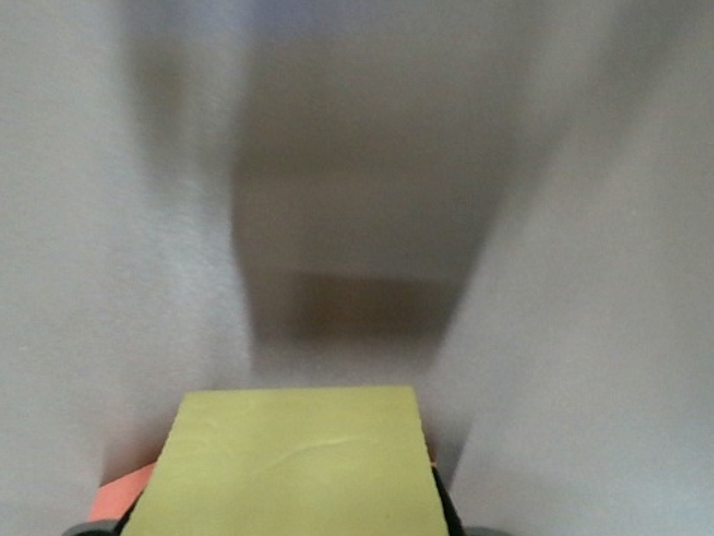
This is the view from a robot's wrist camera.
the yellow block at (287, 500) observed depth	0.12m
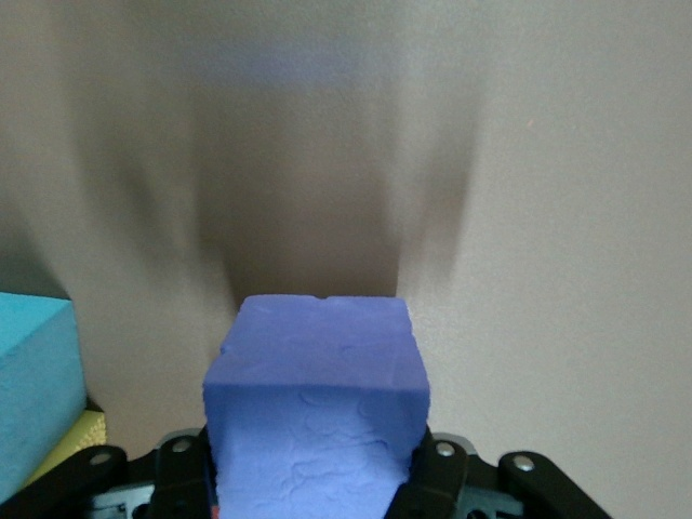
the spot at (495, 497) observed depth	0.10m
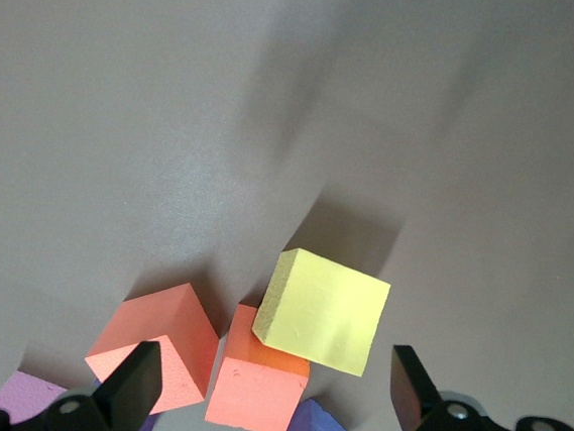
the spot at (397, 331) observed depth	0.32m
